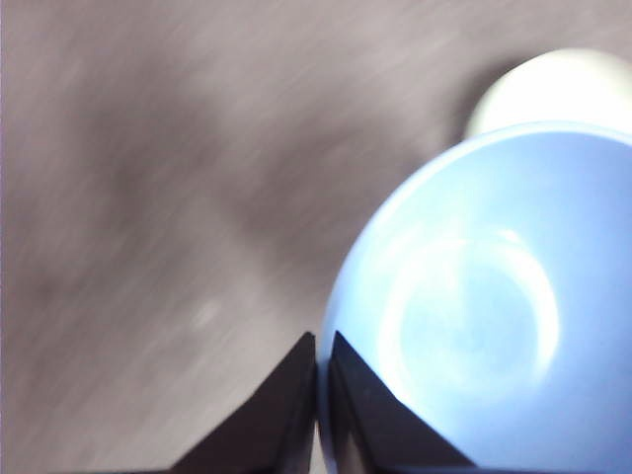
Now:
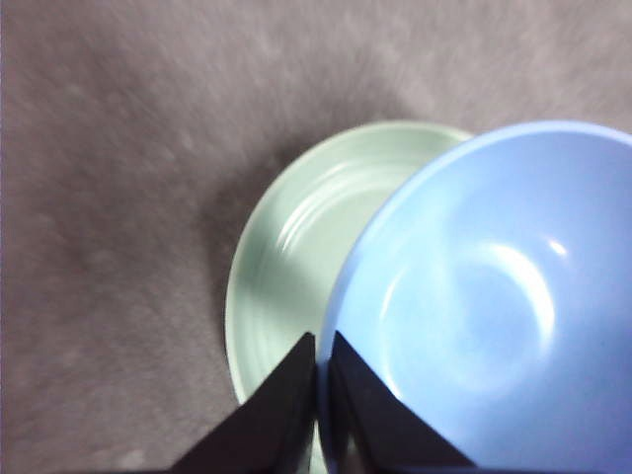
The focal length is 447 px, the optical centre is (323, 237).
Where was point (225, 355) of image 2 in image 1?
hidden
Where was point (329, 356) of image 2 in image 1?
on the gripper
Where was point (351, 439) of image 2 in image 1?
on the gripper
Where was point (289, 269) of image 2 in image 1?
hidden
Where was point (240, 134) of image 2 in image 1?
[458, 60]
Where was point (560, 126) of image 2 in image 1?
moved
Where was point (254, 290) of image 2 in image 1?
hidden
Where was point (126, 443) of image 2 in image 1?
hidden
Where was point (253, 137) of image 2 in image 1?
[465, 64]
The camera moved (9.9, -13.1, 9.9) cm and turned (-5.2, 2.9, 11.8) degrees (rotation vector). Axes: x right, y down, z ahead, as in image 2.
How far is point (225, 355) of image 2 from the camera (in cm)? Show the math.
Match in image 1: hidden, so can't triangulate
Estimated depth ≈ 21.9 cm
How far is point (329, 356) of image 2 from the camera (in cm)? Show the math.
Match in image 1: it moves with the camera, so can't triangulate
Estimated depth ≈ 10.3 cm
